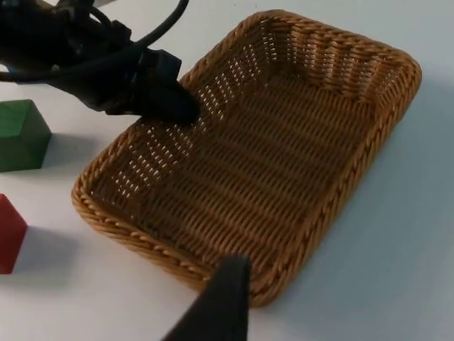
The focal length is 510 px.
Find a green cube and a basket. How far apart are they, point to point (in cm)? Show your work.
Green cube: at (25, 133), depth ≈ 49.1 cm
Basket: at (303, 97), depth ≈ 54.3 cm
Difference across the image ≈ 26.8 cm
Depth difference = 54.3 − 49.1 = 5.2 cm
Total distance = √(difference across the image² + depth difference²) = √(26.8² + 5.2²) = 27.3 cm
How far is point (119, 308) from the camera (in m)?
0.42
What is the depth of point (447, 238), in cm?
43.9
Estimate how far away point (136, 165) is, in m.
0.45
